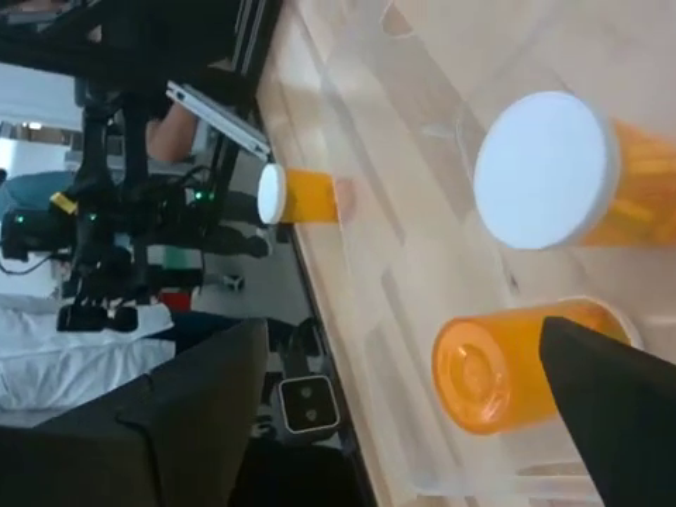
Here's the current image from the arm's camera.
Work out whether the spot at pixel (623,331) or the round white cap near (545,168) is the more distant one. I think the spot at pixel (623,331).
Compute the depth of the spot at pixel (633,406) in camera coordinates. Roughly 7.2 cm from the viewpoint.
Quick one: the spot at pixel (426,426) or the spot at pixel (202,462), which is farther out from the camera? I think the spot at pixel (426,426).
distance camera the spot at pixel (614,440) Maybe 7.7 cm.
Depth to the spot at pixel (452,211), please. Depth: 26.2 cm.
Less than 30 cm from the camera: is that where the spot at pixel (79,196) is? no
